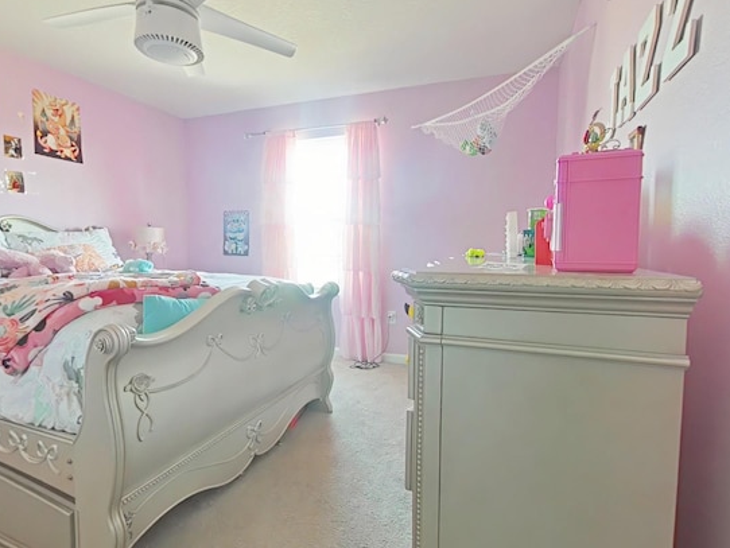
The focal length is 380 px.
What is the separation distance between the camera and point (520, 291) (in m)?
0.63

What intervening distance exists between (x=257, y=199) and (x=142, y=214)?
1.14m

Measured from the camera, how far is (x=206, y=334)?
147 centimetres

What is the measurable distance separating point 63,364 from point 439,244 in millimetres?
2780

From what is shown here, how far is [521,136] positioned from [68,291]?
124 inches

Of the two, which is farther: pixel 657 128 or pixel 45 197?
pixel 45 197

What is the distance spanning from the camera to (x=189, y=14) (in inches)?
65.5

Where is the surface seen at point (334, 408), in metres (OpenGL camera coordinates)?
(-0.20, -0.91, -2.60)

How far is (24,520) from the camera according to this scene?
1319 millimetres

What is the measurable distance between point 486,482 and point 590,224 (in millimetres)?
497

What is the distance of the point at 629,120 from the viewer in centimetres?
118

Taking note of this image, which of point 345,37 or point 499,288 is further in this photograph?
point 345,37

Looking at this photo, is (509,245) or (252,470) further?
(252,470)

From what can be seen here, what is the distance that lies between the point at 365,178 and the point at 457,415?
3.00 meters

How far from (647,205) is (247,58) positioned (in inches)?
112

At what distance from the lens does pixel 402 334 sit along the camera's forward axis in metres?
3.61

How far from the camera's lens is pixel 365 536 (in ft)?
4.81

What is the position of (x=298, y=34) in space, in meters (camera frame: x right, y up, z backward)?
(-0.44, 1.59, -2.51)

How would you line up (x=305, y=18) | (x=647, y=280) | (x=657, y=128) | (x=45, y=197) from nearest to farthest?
(x=647, y=280) → (x=657, y=128) → (x=305, y=18) → (x=45, y=197)

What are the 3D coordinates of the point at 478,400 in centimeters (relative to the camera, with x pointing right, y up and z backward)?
(20, -22, -68)

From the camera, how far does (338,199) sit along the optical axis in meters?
3.70

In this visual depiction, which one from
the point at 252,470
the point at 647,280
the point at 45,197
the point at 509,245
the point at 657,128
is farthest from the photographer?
the point at 45,197

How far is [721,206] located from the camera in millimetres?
654
